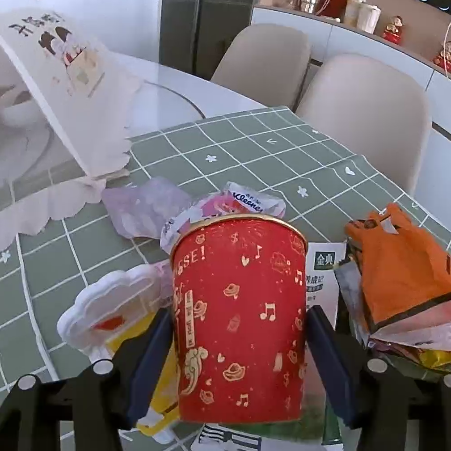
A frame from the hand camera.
**From the camera's view, to reach the orange plastic bag at 405,271, which way must the Kleenex pack travel horizontally?**
right

**Destination is the Kleenex pack. Moving the red paper cup there: closer to the camera or farther from the camera?**
farther

**Versus the red paper cup, is the orange plastic bag at 405,271 further right or further left in the image?**
right

**On the screen, to get to the Kleenex pack, which vertical direction does the red paper cup need to take?**
up

**Which way, up or down in the image, would the Kleenex pack have to slide to end up at the orange plastic bag at 405,271?**
down

**Does the red paper cup measure under 2.8 centimetres across? Write 1 for yes and 0 for no.**
0

**Is the orange plastic bag at 405,271 farther from the camera than the Kleenex pack? Answer farther if so, closer if not.**
closer

